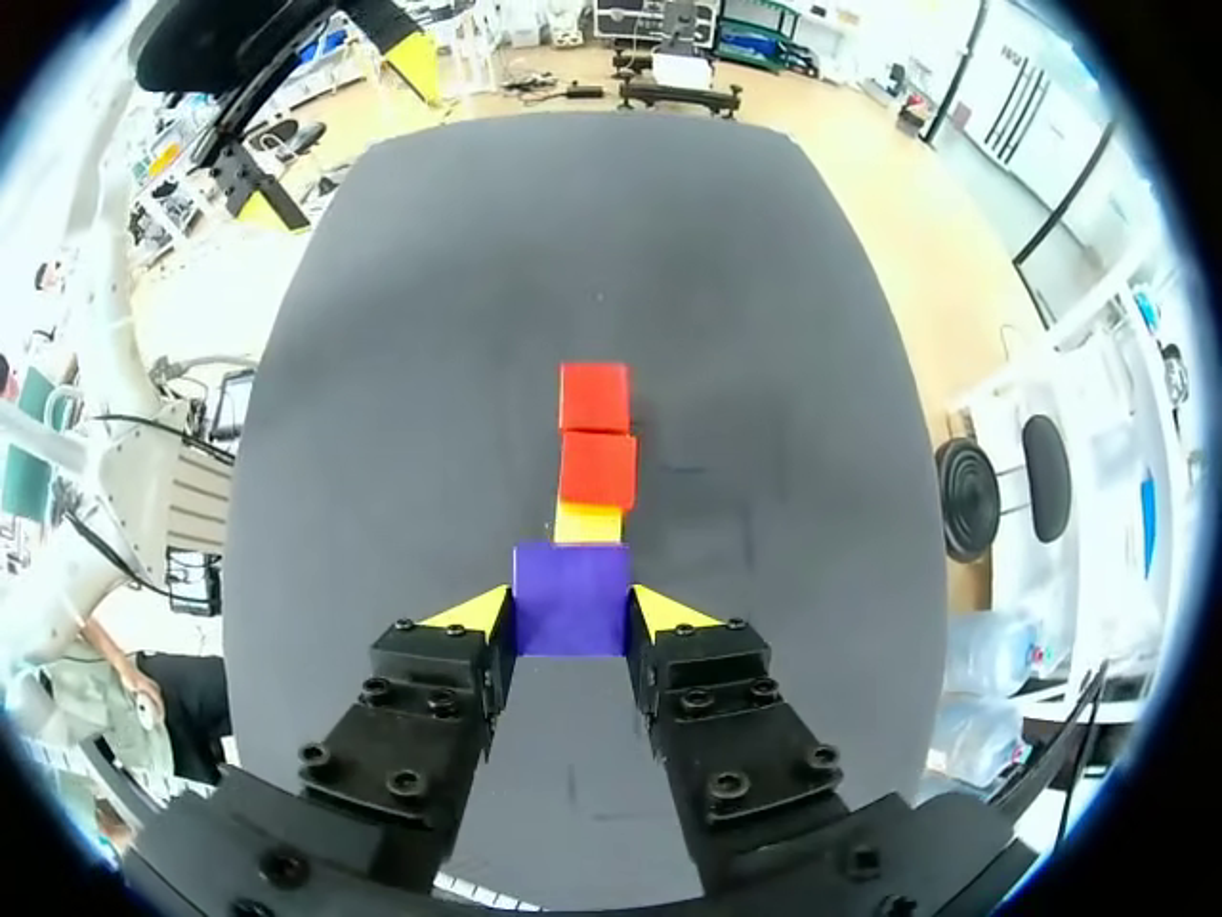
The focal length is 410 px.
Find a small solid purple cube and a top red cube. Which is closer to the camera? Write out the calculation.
Small solid purple cube: at (569, 587), depth ~ 9.8 cm
Top red cube: at (592, 386), depth ~ 17.4 cm
Comparison: 9.8 < 17.4
Closer: small solid purple cube
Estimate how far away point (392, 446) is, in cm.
29.2
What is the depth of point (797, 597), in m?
0.249
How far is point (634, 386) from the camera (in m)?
0.302
